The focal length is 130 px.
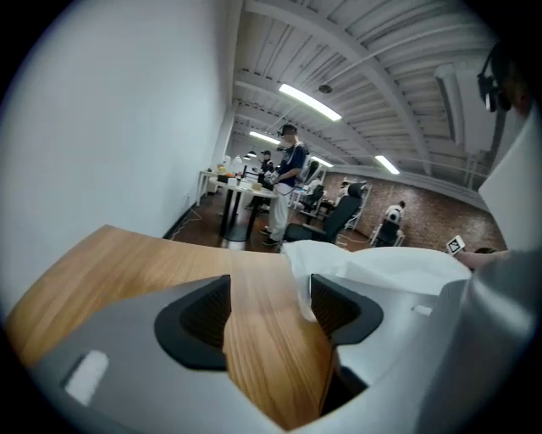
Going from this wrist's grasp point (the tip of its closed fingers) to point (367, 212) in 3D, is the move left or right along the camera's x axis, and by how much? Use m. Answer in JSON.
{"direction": "right", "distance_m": 3.937}

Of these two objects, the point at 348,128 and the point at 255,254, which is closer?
the point at 255,254

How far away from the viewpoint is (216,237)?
1.687m

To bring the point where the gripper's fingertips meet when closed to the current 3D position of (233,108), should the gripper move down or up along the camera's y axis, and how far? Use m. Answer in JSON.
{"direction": "up", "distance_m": 3.137}

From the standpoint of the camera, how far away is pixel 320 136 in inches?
164.58

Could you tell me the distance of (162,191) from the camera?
3.317ft

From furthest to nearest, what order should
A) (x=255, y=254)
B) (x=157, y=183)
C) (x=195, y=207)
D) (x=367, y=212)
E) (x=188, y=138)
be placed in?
(x=367, y=212), (x=195, y=207), (x=188, y=138), (x=157, y=183), (x=255, y=254)

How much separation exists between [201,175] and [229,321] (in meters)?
2.747

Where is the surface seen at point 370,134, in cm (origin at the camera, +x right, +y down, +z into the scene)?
(282.8, -226.5, 269.3)

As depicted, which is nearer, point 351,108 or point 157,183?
point 157,183

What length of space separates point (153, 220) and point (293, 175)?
5.496 feet

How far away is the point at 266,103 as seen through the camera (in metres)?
3.010

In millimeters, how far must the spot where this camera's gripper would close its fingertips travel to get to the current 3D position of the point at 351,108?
3617

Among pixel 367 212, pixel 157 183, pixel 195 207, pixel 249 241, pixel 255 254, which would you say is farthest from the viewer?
pixel 367 212

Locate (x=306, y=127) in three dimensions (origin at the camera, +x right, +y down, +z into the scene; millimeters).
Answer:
(1294, -3058, 3888)

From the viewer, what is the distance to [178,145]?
3.542 ft

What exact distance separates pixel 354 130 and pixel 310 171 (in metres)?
2.770

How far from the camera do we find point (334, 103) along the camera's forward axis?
2.157m

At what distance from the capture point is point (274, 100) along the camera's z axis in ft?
9.037

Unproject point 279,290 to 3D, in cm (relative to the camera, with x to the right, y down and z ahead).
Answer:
(1.9, 14.5, 22.3)

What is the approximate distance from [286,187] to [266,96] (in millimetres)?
2885

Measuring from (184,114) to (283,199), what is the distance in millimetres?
1557

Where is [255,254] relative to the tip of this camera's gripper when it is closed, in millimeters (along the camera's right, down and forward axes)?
(-45, 47, 199)

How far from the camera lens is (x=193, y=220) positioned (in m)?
1.914

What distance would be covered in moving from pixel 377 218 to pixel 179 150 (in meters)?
5.918

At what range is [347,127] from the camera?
9.170 feet

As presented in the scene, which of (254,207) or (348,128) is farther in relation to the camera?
(348,128)
